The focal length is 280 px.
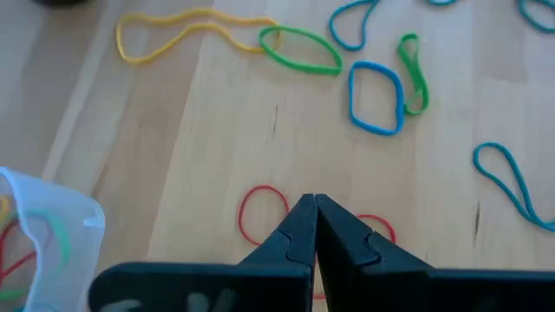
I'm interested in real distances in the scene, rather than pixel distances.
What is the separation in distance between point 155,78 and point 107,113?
48 millimetres

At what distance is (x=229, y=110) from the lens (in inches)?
8.98

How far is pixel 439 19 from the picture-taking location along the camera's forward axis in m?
0.25

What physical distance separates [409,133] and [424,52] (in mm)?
79

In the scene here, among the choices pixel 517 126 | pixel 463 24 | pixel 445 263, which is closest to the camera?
pixel 445 263

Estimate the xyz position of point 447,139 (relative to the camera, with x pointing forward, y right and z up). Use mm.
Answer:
(226, 136, 16)

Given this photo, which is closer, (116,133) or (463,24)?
(116,133)

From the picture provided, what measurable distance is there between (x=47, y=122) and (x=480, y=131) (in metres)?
0.35

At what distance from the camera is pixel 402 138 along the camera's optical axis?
0.23m

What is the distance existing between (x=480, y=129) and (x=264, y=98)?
18.0cm

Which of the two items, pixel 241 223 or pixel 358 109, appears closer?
pixel 241 223

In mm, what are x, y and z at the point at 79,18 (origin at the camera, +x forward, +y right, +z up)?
(246, -178, 124)

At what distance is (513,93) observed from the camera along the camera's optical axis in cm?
23.7

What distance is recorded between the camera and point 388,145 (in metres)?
0.22

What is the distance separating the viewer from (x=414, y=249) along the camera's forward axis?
205mm

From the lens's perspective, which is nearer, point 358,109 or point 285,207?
point 285,207

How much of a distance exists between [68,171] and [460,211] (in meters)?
0.30

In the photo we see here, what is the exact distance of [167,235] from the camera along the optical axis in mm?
204

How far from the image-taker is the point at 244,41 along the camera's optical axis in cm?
24.4

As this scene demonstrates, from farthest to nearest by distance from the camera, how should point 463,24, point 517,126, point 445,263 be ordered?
point 463,24 > point 517,126 > point 445,263

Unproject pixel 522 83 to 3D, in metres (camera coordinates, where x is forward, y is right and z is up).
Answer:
(0.239, 0.209, 0.065)

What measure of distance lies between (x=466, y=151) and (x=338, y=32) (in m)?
0.15

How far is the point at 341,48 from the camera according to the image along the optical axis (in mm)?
244
